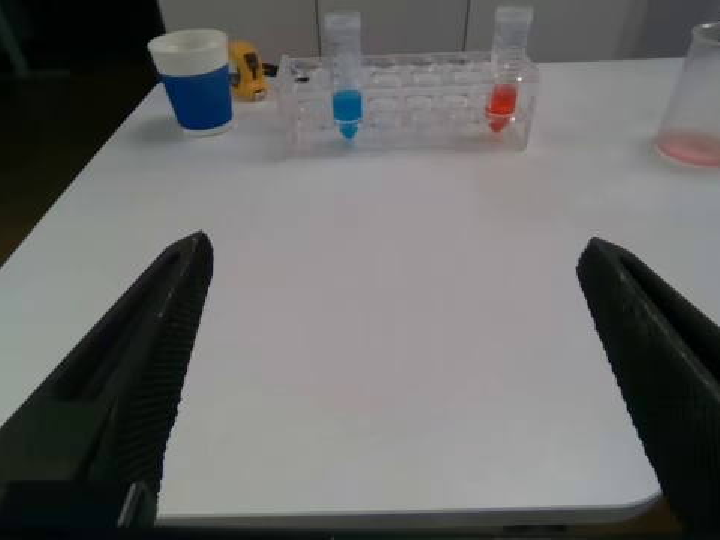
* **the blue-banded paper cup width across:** 6 centimeters
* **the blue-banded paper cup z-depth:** 46 centimeters
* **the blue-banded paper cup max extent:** 11 centimeters
